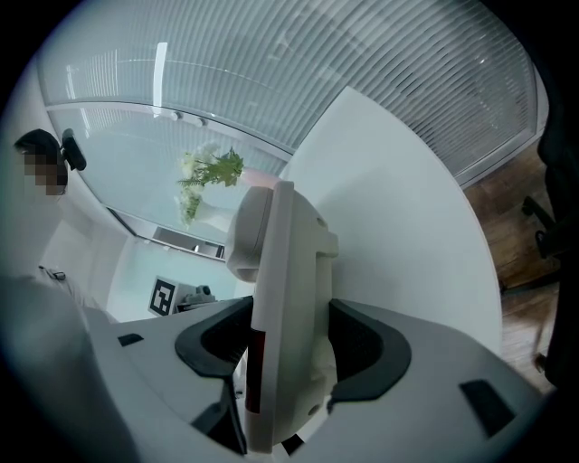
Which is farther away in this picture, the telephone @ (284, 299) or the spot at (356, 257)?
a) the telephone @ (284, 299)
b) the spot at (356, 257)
b) the spot at (356, 257)
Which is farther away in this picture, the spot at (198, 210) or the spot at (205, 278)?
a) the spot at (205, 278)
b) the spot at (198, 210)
a) the spot at (205, 278)
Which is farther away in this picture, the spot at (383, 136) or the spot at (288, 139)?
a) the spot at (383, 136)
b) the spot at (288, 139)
b) the spot at (288, 139)
